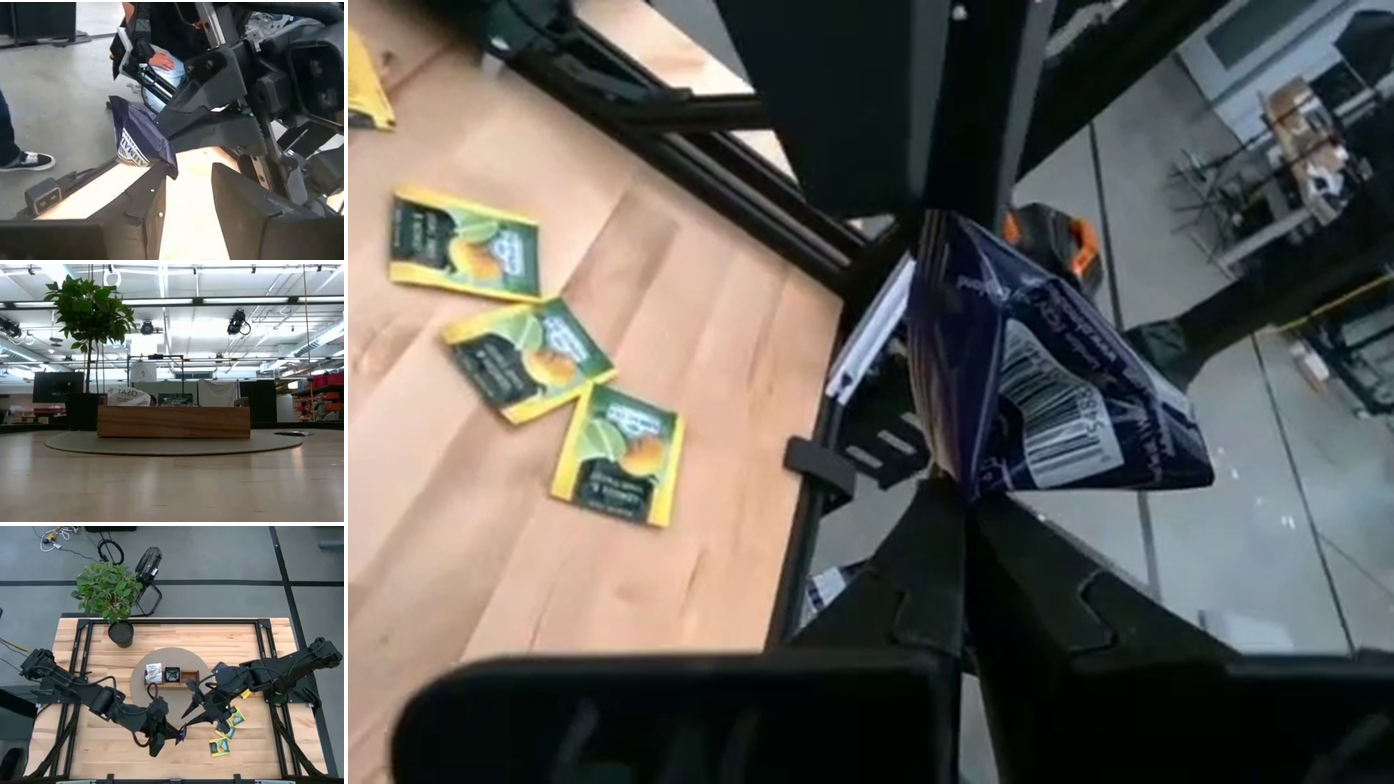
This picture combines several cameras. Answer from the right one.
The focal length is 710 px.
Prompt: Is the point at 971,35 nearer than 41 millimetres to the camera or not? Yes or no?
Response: no

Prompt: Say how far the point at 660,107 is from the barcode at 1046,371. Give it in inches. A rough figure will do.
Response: about 20 inches

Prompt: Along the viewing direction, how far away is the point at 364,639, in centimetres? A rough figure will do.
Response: about 30 centimetres

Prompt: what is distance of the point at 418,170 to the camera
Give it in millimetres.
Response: about 423 millimetres

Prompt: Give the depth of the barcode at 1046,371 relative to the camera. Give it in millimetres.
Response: about 99 millimetres

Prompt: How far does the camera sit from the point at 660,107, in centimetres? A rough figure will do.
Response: about 52 centimetres

